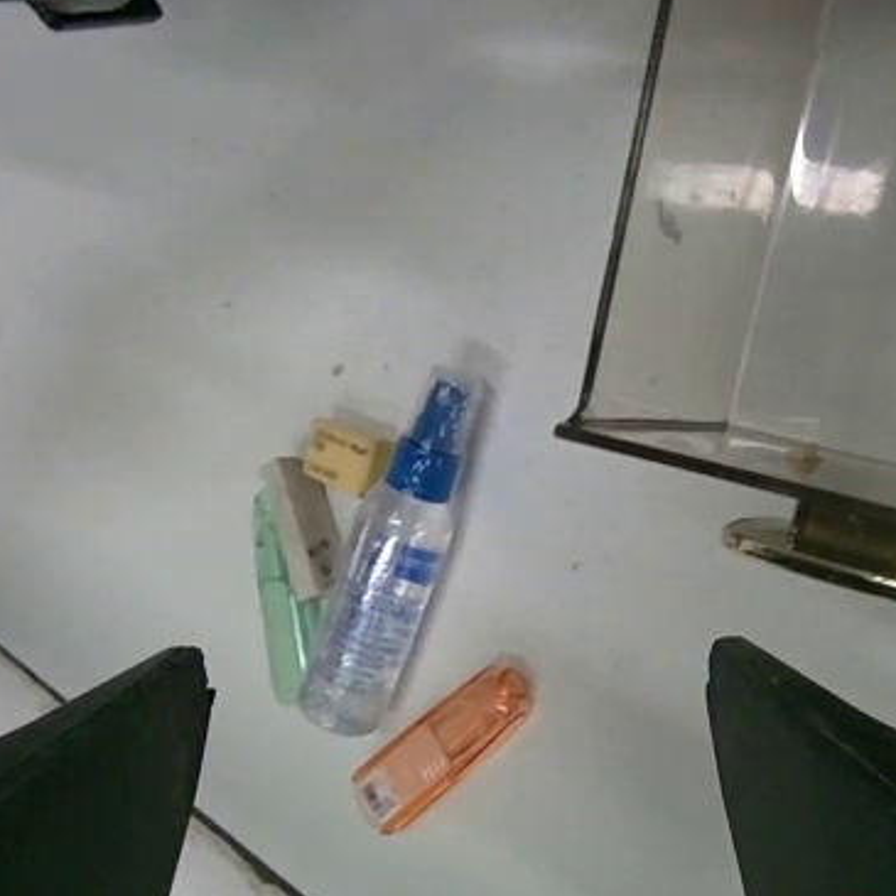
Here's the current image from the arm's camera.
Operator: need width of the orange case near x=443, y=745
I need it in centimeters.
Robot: 2.6 cm
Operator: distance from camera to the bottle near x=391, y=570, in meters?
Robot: 0.327 m
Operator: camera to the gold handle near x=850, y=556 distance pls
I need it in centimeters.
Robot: 15.1 cm
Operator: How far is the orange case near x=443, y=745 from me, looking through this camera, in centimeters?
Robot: 33.2 cm
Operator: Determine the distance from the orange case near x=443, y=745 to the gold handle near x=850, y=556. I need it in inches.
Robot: 8.2 in
